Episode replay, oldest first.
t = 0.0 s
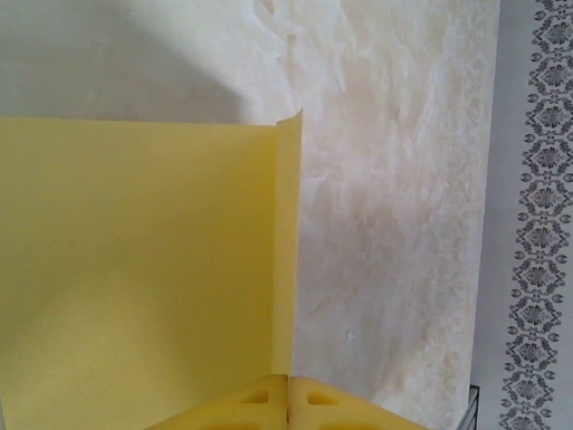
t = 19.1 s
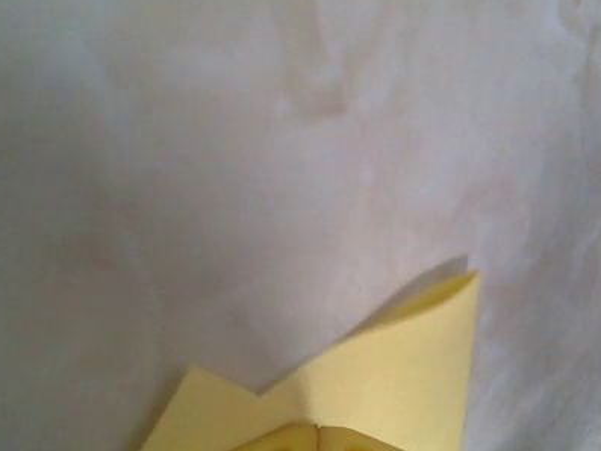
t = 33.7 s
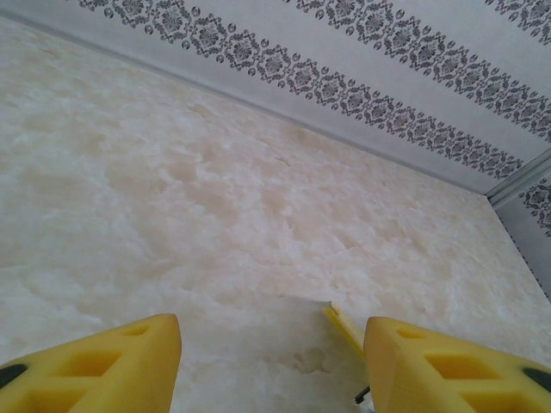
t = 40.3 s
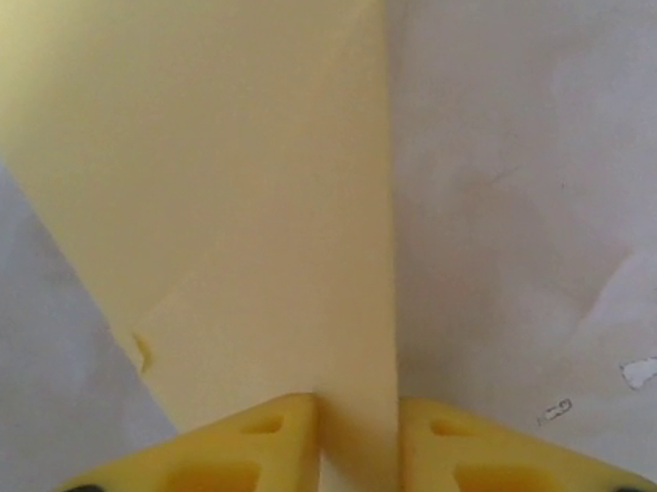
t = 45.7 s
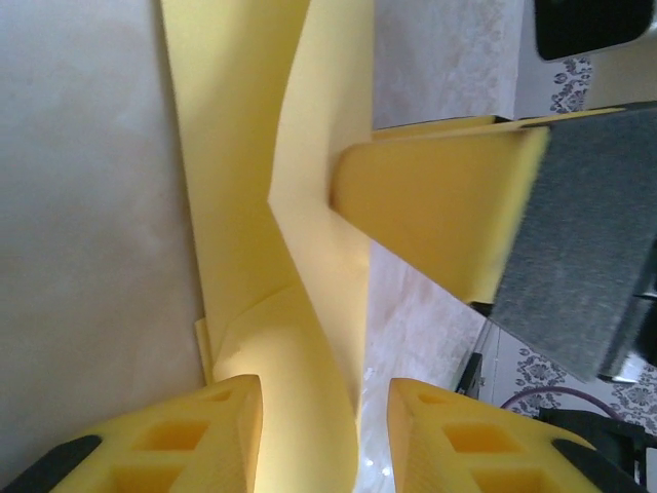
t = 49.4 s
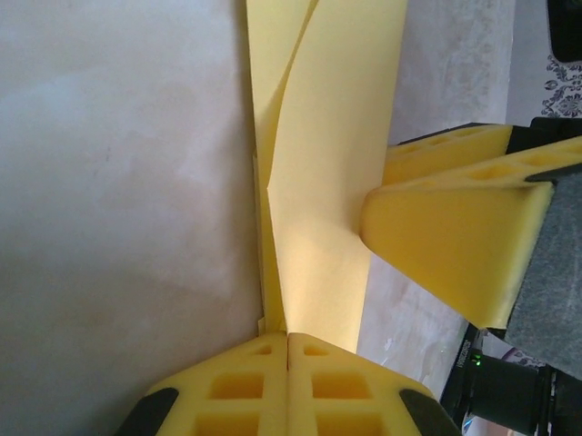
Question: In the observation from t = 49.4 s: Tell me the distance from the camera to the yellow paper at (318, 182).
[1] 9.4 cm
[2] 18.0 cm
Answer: 1

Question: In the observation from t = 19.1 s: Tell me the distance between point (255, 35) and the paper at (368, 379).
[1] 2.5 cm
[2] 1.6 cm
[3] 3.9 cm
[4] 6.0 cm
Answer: 4

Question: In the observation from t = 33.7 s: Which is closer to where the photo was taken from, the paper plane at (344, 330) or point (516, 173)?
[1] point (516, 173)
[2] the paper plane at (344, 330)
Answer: 2

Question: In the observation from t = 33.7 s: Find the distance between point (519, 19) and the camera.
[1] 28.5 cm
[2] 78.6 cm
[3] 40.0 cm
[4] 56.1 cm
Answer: 4

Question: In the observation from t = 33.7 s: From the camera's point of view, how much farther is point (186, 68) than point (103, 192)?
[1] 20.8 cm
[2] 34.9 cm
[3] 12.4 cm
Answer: 1

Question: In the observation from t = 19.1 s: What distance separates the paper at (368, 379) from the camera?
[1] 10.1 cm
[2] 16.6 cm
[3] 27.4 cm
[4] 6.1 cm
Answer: 1

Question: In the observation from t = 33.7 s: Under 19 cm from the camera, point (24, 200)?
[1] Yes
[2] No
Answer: 2

